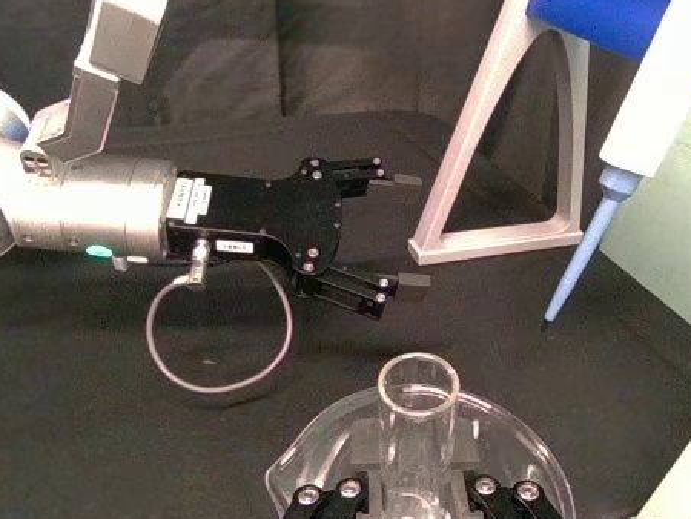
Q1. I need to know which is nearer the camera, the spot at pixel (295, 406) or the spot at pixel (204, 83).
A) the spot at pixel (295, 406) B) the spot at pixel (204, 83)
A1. A

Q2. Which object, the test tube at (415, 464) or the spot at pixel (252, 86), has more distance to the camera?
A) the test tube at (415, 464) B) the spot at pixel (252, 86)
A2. B

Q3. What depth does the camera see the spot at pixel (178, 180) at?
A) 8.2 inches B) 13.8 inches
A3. B

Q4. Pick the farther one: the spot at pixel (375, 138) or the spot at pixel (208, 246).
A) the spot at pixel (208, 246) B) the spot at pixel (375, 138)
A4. B

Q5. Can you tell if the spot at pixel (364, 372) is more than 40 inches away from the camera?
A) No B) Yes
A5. A

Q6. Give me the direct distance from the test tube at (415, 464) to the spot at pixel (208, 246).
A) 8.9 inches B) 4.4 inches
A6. A

